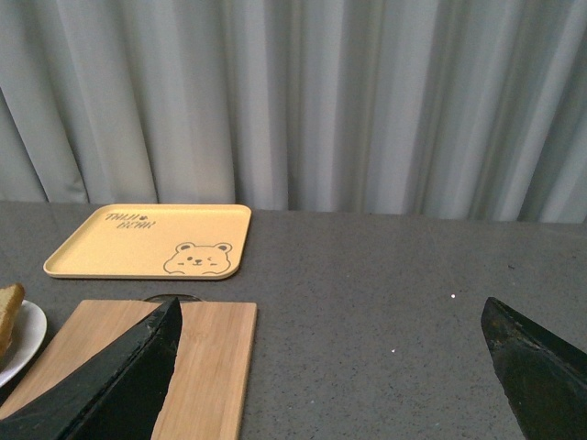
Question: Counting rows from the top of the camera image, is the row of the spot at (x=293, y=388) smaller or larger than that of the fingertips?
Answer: Larger

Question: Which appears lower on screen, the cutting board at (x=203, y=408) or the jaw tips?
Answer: The cutting board at (x=203, y=408)

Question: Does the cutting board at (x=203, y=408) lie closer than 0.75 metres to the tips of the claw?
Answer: Yes

